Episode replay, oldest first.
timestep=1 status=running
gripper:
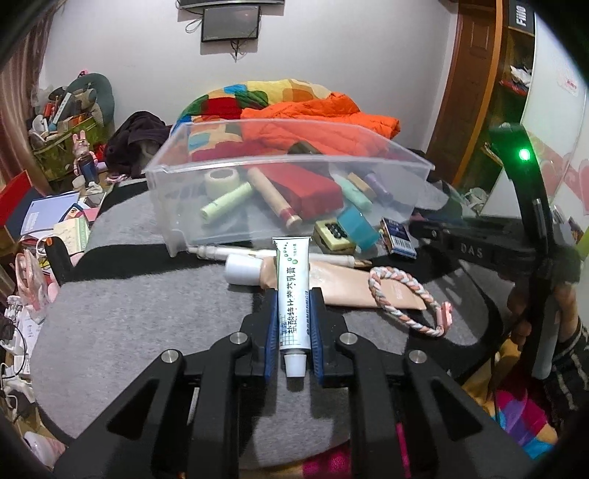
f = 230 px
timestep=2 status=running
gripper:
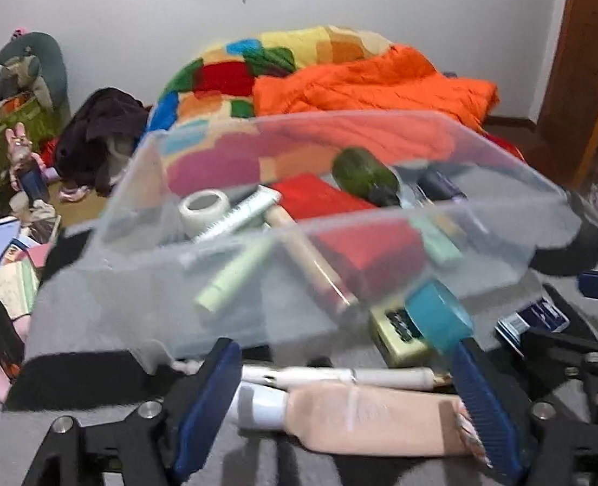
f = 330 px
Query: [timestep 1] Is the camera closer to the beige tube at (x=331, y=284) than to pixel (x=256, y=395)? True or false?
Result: false
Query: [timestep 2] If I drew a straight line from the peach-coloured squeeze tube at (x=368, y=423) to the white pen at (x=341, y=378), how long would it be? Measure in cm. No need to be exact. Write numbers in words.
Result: three centimetres
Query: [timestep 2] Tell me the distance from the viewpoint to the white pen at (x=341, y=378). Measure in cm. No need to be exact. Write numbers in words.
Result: fourteen centimetres
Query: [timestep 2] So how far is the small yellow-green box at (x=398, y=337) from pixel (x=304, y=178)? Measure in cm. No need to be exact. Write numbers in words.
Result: sixteen centimetres
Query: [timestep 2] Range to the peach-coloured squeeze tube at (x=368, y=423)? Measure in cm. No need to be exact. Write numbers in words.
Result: twelve centimetres
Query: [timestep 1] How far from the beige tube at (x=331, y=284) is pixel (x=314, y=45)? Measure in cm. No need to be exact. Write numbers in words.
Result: one hundred eighty-eight centimetres
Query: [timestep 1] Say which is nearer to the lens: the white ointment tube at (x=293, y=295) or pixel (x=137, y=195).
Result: the white ointment tube at (x=293, y=295)
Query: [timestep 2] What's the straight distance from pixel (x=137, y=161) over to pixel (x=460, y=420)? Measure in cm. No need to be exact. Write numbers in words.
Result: twenty-three centimetres
